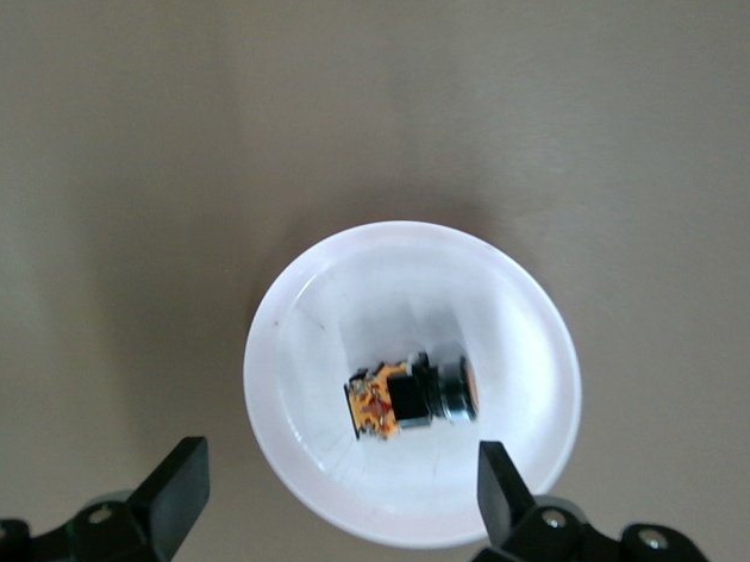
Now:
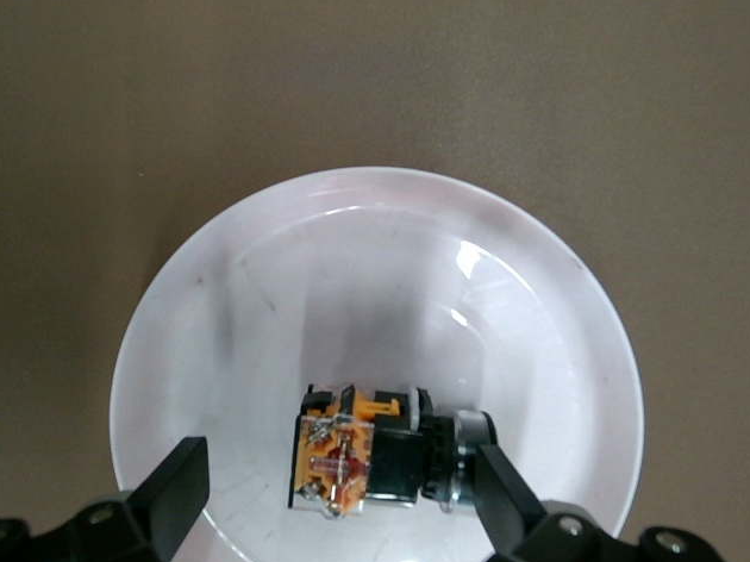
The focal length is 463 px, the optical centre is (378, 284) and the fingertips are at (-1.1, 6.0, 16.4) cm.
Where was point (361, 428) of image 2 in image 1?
[381, 382]
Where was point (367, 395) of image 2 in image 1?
[390, 363]
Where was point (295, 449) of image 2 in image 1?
[349, 404]
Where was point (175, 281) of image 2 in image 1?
[262, 327]
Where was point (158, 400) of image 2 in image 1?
[274, 402]
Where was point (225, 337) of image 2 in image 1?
[300, 353]
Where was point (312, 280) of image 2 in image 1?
[340, 303]
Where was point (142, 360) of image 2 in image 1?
[257, 379]
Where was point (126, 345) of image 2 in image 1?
[246, 372]
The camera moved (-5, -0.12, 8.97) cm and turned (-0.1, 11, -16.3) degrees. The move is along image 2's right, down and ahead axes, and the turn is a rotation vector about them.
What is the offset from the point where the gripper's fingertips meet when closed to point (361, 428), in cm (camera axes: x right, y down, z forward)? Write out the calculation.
Same point in image 1: (381, 382)
Lens distortion: small
Without the rotation = (381, 382) rotated by (0.1, -11, 16.3) degrees = (264, 367)
Shift in x = 264 - 361 = -97 px
Pixels from centre = 264 - 378 = -114 px
Depth = (focal length · move right - pixels from centre · move ahead) / shift = (463 · (-5) - (-114) · 8.97) / (-97) = (-2315 - (-1022.58)) / (-97) = -1292.42 / (-97) = 13.3 cm
Right of the camera = (x - centre x) · depth / focal length = (361 - 378) · 13.3 / 463 = -0.5 cm
Down from the camera = (y - centre y) · depth / focal length = (428 - 284) · 13.3 / 463 = 4.1 cm
Offset = (right, down, depth) - fingertips = (-0.5, 4.1, 13.3) - (-1.1, 6.0, 16.4) = (0.6, -1.9, -3.1) cm
Is that point where the fingertips would close? no
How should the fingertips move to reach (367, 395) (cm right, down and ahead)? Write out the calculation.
Same point in image 1: (390, 363)
Lens distortion: small
Without the rotation = (390, 363) rotated by (0.1, -11, 16.3) degrees = (278, 351)
Shift in x = 278 - 367 = -89 px
Pixels from centre = 278 - 378 = -100 px
Depth = (focal length · move right - pixels from centre · move ahead) / shift = (463 · (-5) - (-100) · 8.97) / (-89) = (-2315 - (-897)) / (-89) = -1418 / (-89) = 15.9 cm
Right of the camera = (x - centre x) · depth / focal length = (367 - 378) · 15.9 / 463 = -0.4 cm
Down from the camera = (y - centre y) · depth / focal length = (395 - 284) · 15.9 / 463 = 3.8 cm
Offset = (right, down, depth) - fingertips = (-0.4, 3.8, 15.9) - (-1.1, 6.0, 16.4) = (0.7, -2.2, -0.5) cm
Is that point where the fingertips would close? no
